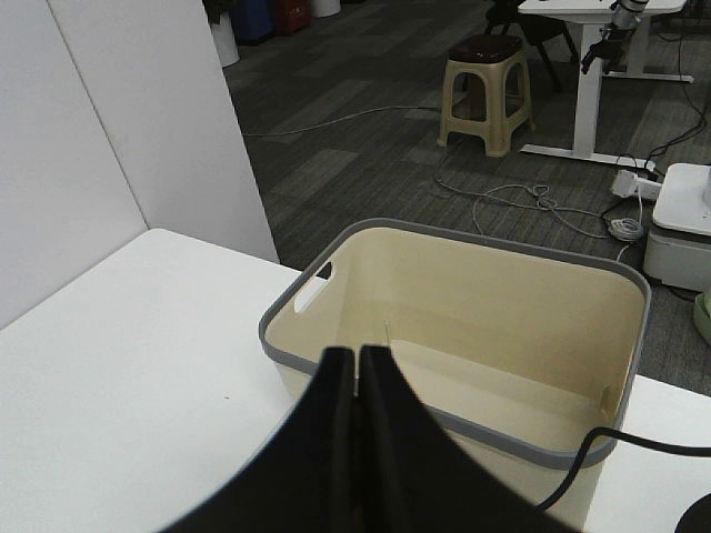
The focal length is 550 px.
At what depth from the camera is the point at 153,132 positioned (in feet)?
4.010

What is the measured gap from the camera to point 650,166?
239.2 centimetres

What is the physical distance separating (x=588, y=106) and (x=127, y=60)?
1967 mm

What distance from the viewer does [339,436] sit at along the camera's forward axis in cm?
8.2

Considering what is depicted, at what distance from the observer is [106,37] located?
1083mm

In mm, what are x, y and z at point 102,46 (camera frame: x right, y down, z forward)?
(-490, -383, 1081)

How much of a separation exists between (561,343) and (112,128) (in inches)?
37.21

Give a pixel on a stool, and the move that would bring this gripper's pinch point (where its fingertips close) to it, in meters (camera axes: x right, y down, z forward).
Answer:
[484,90], offset (0.662, -0.796, 2.651)

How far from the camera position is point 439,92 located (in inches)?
139.17

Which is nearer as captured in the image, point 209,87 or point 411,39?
point 209,87

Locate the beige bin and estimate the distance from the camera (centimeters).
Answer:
(500, 300), 68.5 centimeters

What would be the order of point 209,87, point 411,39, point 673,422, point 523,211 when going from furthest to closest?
point 411,39 > point 523,211 > point 209,87 > point 673,422

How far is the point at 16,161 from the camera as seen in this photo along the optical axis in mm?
978

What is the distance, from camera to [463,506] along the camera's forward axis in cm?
6.3

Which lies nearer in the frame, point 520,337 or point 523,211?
point 520,337

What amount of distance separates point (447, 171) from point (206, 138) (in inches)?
62.23

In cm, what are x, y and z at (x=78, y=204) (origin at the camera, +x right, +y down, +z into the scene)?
(-54.3, -7.4, 109.1)

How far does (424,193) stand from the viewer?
2576 mm

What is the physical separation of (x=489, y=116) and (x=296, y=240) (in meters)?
1.131
